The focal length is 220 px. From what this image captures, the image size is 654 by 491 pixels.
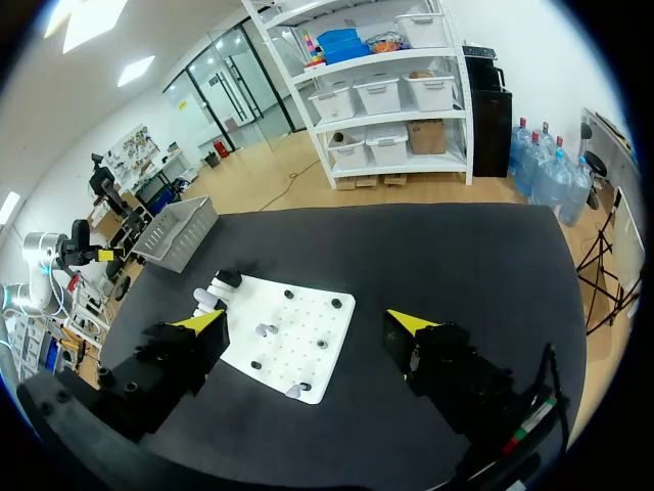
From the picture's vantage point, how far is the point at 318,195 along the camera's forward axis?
1.879 m

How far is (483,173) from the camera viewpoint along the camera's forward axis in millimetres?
1234

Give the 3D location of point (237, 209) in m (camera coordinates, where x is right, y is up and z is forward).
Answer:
(-0.854, 0.330, 2.306)

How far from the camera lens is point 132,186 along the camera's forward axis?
2880mm

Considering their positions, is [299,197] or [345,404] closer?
[345,404]

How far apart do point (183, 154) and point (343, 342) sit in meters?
5.139

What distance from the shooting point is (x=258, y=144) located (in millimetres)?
3772

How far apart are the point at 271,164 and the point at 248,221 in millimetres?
2510

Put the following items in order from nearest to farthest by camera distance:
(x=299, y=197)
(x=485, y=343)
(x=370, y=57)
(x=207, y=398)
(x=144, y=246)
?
(x=485, y=343) < (x=207, y=398) < (x=144, y=246) < (x=370, y=57) < (x=299, y=197)

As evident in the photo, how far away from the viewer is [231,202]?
8.207 ft

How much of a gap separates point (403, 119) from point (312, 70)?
678 millimetres

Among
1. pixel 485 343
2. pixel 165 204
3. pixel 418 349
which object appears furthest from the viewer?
pixel 165 204

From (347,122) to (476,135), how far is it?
36.96 inches

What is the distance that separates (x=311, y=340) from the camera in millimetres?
266

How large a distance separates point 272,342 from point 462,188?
1613 mm

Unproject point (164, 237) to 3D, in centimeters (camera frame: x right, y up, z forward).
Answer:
(-59.4, 0.3, 70.9)

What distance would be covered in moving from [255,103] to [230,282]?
3207 millimetres

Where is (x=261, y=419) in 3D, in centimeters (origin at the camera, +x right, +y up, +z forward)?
(-7.1, -24.2, 20.6)

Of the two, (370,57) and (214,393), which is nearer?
(214,393)

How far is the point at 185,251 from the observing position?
1.688 feet

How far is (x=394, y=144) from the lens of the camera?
1345mm

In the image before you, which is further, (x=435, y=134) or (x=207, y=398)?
(x=435, y=134)

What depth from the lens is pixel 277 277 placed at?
0.370 metres
